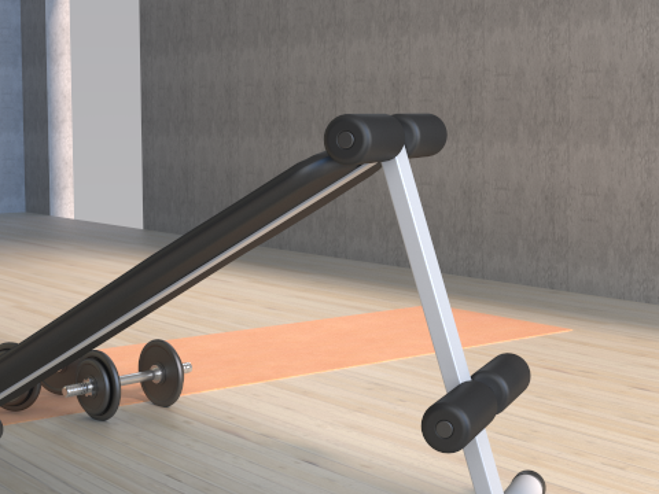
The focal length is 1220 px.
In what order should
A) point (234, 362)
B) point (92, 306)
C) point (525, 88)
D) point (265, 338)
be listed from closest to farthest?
point (92, 306) < point (234, 362) < point (265, 338) < point (525, 88)

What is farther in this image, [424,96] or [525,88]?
[424,96]

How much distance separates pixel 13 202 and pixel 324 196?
757cm

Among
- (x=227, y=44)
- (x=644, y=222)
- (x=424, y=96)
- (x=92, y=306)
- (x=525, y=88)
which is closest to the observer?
(x=92, y=306)

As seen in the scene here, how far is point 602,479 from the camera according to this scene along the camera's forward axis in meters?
2.50

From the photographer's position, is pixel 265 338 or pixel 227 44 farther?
pixel 227 44

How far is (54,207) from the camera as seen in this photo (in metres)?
9.13

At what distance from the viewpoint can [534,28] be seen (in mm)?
5125

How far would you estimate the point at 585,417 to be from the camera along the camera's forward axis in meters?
3.00

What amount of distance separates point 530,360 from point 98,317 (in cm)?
183

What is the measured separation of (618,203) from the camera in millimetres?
4842

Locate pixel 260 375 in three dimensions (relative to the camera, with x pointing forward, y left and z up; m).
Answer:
(3.50, 0.20, -0.37)

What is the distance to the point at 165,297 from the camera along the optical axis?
94.6 inches

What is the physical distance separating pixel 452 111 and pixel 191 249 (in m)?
3.62

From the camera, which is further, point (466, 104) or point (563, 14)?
point (466, 104)

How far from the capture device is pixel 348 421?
9.78ft

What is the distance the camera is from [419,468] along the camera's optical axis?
2588mm

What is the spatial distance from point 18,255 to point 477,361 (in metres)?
3.54

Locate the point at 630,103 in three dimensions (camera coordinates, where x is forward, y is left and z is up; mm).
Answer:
(4757, -1183, 564)

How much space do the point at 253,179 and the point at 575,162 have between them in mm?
2398

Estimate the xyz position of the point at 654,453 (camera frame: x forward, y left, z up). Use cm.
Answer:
(269, -71, -45)

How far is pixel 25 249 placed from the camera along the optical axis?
6849 millimetres

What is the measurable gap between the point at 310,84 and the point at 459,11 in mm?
1175
